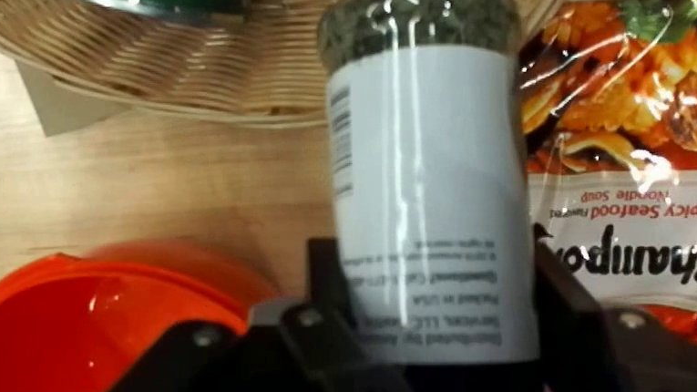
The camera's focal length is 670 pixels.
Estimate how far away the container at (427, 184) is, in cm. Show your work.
Physical size: about 4.0 cm
Edge pixels: (334, 213), (527, 203)
Apparent size = sqrt((527 - 334)^2 + (213 - 203)^2) = 193 px
Distance = focal length * physical size / apparent size = 670 * 4.0 / 193 = 13.9 cm
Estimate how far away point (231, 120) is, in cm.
22.5
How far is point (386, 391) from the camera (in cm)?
9.6
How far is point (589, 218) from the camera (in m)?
0.24
